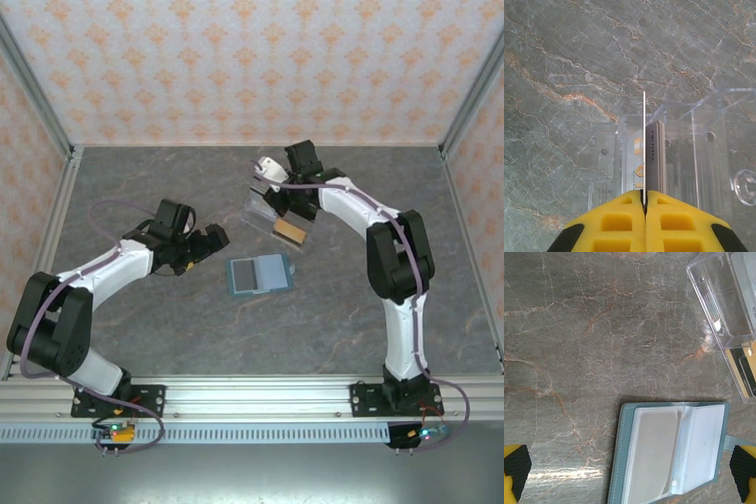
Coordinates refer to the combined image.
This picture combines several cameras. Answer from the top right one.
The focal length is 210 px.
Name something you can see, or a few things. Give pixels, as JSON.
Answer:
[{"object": "clear box", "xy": [739, 136]}, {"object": "thin white card", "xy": [644, 136]}]

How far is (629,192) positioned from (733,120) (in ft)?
0.519

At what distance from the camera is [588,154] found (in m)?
0.192

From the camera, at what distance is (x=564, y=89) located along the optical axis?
0.210 meters

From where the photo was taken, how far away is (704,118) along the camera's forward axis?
20.2 cm

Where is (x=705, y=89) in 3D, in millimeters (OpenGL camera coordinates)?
(80, 39, -211)

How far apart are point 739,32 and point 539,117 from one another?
24.2 cm

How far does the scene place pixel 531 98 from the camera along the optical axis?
207 millimetres

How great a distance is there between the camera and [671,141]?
0.644 ft

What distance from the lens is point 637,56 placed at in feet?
0.724

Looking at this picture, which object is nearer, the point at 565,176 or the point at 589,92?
the point at 565,176

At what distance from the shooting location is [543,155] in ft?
0.629

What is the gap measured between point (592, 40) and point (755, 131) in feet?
0.646

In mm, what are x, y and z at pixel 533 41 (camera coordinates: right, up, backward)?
(-102, 90, -225)

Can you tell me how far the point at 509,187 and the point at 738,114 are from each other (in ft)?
0.740

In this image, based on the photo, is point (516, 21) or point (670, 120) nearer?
point (670, 120)

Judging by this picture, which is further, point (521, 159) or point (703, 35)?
point (703, 35)

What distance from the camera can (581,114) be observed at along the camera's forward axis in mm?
202
